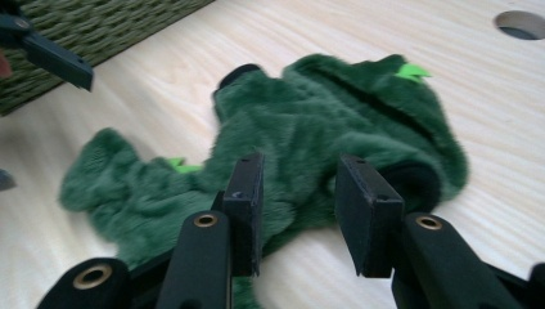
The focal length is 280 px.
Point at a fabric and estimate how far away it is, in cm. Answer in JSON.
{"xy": [339, 107], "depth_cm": 19.3}
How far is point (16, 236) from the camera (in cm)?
19.9
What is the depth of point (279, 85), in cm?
20.2
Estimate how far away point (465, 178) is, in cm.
17.5
